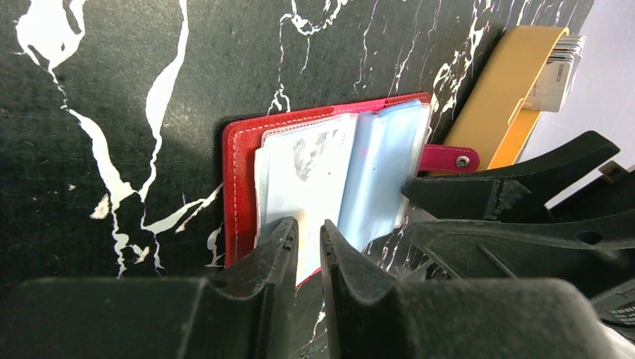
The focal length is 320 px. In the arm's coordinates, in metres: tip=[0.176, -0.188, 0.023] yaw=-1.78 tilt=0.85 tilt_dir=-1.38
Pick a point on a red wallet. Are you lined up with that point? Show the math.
Red wallet: pixel (243, 131)
Where the gripper would land if lowered vertically: (297, 215)
Gap right in the image ≈ -0.022 m
Gap up in the image ≈ 0.050 m
Image right, in the arm's axes = (cos(yaw), sin(yaw)) = (cos(-1.78), sin(-1.78)) = (-0.208, -0.978)
Image up, in the arm's axes = (-sin(yaw), cos(yaw)) = (0.978, -0.208)
Move = gap right × image right + gap up × image up = -0.022 × (-0.208, -0.978) + 0.050 × (0.978, -0.208) = (0.053, 0.011) m
Goal = tip + move = (0.176, -0.188) + (0.053, 0.011) = (0.229, -0.177) m
Length of the move = √(0.053² + 0.011²) = 0.054 m
Lined up (within 0.02 m)? 0.054 ≥ 0.02, so no
